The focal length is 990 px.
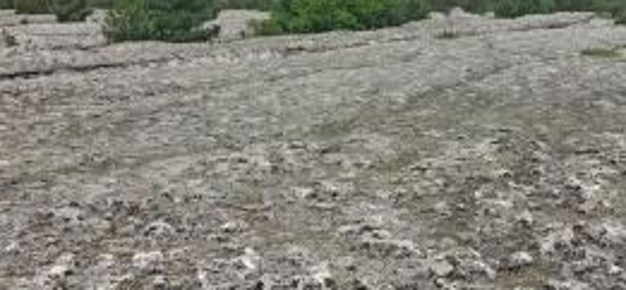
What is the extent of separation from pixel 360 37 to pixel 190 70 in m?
24.2

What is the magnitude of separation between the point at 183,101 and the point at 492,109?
377 inches

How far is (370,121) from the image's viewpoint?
25823 millimetres

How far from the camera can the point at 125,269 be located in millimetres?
14076

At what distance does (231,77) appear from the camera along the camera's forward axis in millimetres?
38203

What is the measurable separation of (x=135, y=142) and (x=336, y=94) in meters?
9.54

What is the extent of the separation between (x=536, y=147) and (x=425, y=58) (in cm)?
2345

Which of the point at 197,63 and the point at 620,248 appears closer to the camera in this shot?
the point at 620,248

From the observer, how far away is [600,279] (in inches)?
561

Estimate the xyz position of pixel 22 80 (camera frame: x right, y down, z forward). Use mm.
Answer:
(-11023, -2503, 38691)

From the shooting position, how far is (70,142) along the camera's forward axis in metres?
23.3

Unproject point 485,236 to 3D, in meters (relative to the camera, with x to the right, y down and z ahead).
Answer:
(2.76, 1.45, 15.73)

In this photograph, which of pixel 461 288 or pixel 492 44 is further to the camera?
pixel 492 44

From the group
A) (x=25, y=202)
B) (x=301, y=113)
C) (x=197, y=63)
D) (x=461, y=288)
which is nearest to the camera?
(x=461, y=288)

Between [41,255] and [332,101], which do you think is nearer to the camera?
[41,255]

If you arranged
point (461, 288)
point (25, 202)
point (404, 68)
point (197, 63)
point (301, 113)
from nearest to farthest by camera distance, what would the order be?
1. point (461, 288)
2. point (25, 202)
3. point (301, 113)
4. point (404, 68)
5. point (197, 63)

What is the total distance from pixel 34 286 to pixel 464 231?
658 cm

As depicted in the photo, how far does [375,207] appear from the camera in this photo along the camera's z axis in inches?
670

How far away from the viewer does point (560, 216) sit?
1657 cm

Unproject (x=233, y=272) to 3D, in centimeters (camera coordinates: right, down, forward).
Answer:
(-108, 176, 1400)

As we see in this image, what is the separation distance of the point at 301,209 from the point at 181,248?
106 inches

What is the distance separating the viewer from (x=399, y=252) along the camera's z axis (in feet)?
48.7

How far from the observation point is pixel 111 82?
36.8m
